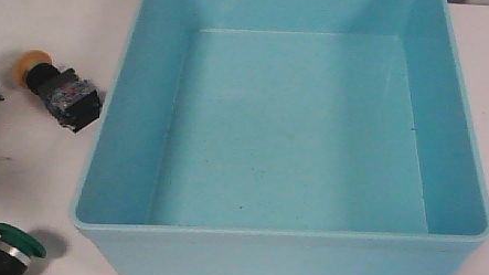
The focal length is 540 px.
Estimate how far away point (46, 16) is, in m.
0.549
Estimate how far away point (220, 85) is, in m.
0.499
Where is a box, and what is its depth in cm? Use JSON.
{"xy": [279, 256], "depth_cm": 32.1}
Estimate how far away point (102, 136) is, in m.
0.335
